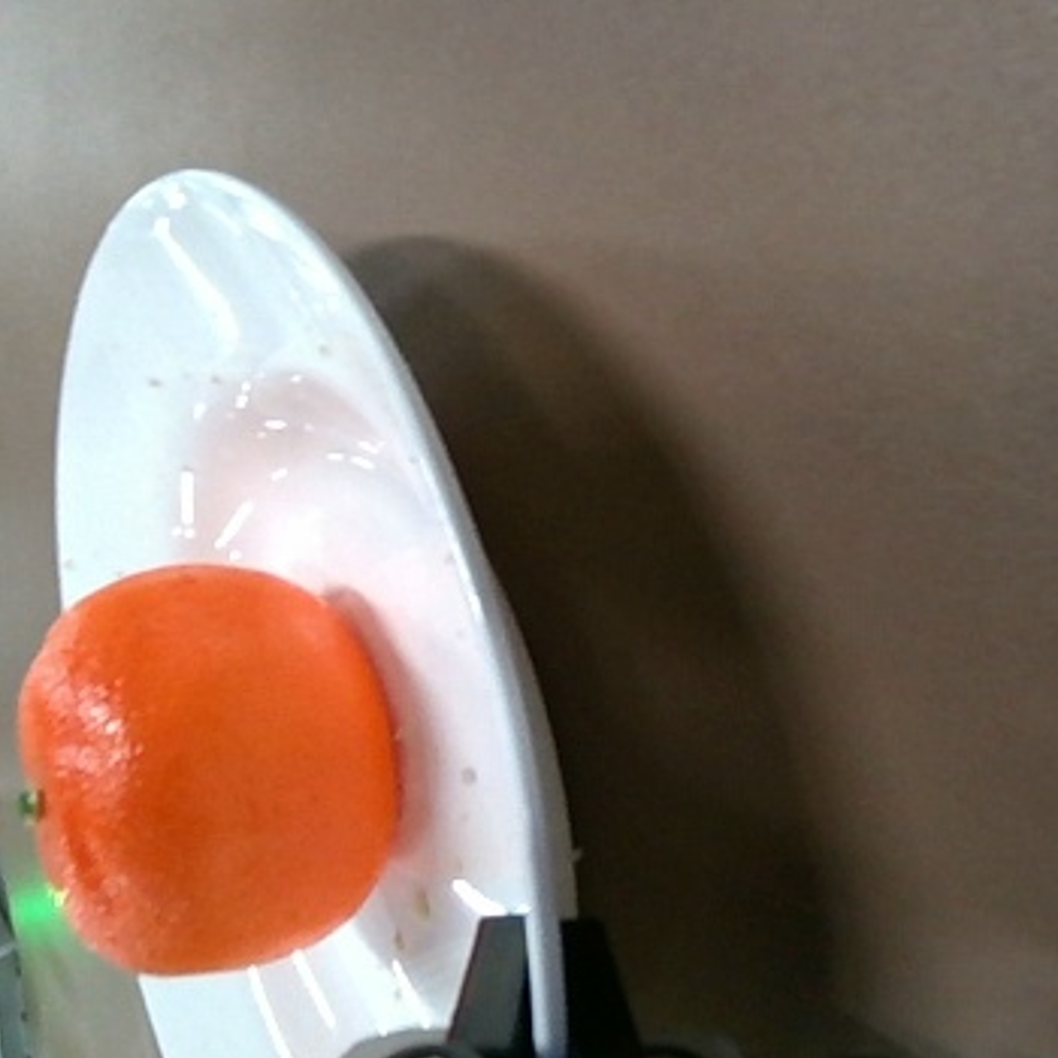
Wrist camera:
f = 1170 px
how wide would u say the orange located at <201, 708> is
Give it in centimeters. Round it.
approximately 6 centimeters

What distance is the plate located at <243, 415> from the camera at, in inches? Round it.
approximately 9 inches

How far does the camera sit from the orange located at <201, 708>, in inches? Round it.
approximately 7 inches

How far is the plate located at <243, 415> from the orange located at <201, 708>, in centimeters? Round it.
approximately 7 centimeters

